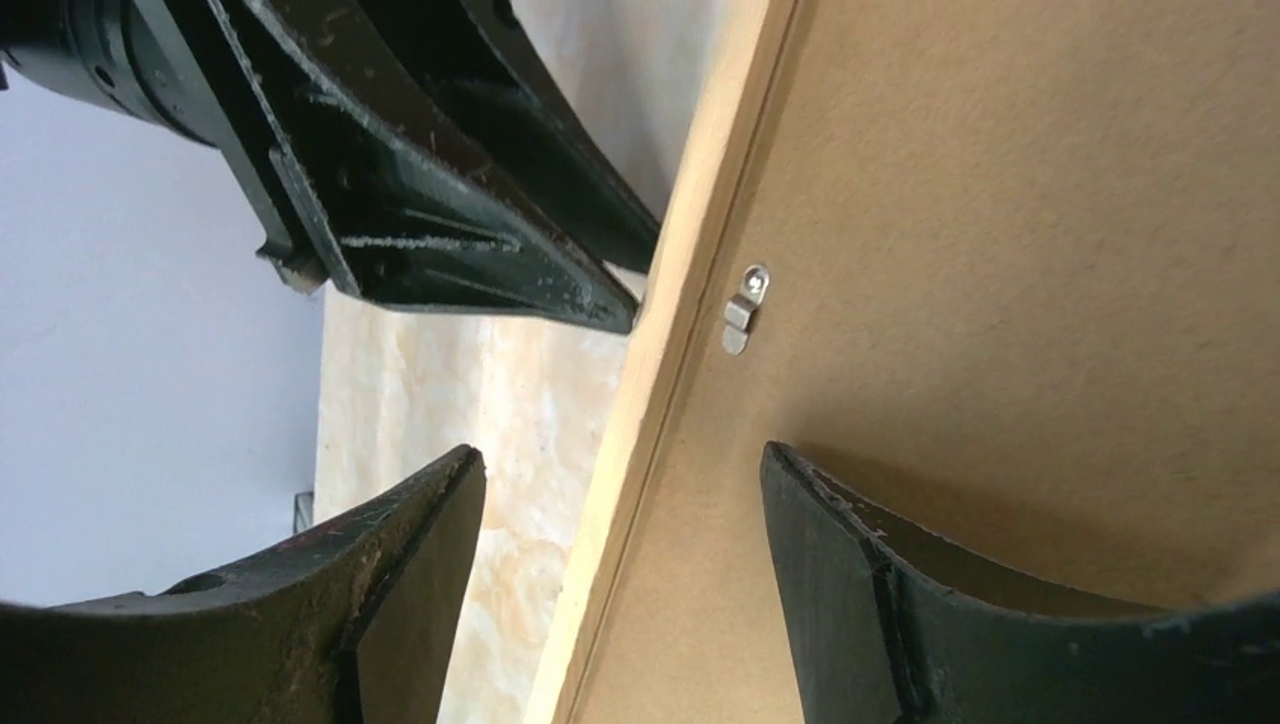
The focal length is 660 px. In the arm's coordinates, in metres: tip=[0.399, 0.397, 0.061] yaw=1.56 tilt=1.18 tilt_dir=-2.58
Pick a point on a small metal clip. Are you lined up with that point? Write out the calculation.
Small metal clip: pixel (740, 309)
Going straight down, the gripper lands at: (723, 448)
Error right in the image ≈ 0.009 m
Error up in the image ≈ 0.035 m
Image right, in the arm's axes = (cos(yaw), sin(yaw)) = (cos(1.56), sin(1.56)) = (0.011, 1.000)
Image up, in the arm's axes = (-sin(yaw), cos(yaw)) = (-1.000, 0.011)
Move = error right × image right + error up × image up = 0.009 × (0.011, 1.000) + 0.035 × (-1.000, 0.011) = (-0.035, 0.009) m
Target = tip + move = (0.399, 0.397) + (-0.035, 0.009) = (0.364, 0.406) m
Distance to move = √((-0.035)² + 0.009²) = 0.036 m
Lined up (within 0.02 m)? 0.036 ≥ 0.02, so no
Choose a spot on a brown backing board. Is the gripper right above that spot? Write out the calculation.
Brown backing board: pixel (1006, 217)
Going straight down, the gripper lands at: (723, 448)
Error right in the image ≈ 0.070 m
Error up in the image ≈ 0.047 m
Image right, in the arm's axes = (cos(yaw), sin(yaw)) = (cos(1.56), sin(1.56)) = (0.011, 1.000)
Image up, in the arm's axes = (-sin(yaw), cos(yaw)) = (-1.000, 0.011)
Move = error right × image right + error up × image up = 0.070 × (0.011, 1.000) + 0.047 × (-1.000, 0.011) = (-0.046, 0.071) m
Target = tip + move = (0.399, 0.397) + (-0.046, 0.071) = (0.353, 0.468) m
Distance to move = √((-0.046)² + 0.071²) = 0.085 m
Lined up (within 0.02 m)? 0.085 ≥ 0.02, so no
